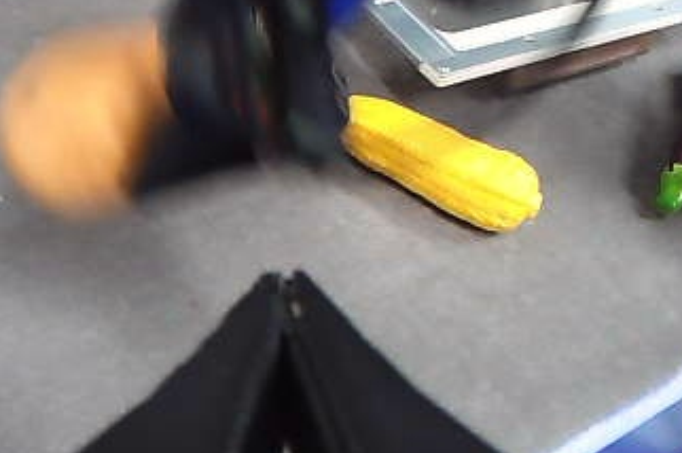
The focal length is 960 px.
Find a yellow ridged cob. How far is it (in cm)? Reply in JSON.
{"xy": [481, 183], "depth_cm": 52.7}
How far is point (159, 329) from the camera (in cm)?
46.8
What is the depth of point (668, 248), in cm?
56.9
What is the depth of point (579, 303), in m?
0.526
